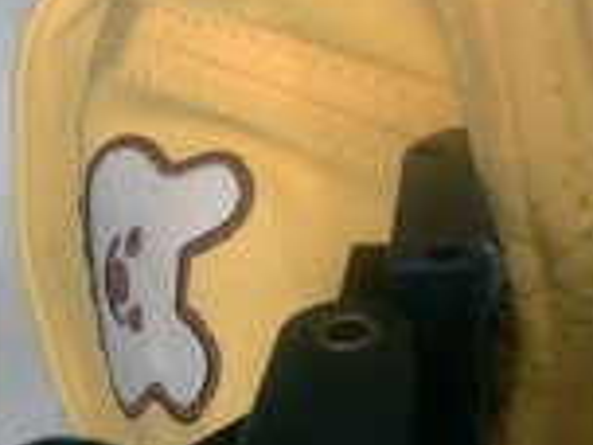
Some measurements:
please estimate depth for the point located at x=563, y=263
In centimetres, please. 8.6 centimetres
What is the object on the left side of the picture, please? A white cartoon animal patch with a brown outline.
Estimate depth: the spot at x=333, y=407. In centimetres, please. 6.5 centimetres
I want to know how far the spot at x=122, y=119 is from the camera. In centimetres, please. 13.7 centimetres
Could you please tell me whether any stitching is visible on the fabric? Yes, there is.
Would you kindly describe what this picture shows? A close-up of yellow fabric with a white, brown-edged cartoon animal patch on it, with dark gripper parts in front.
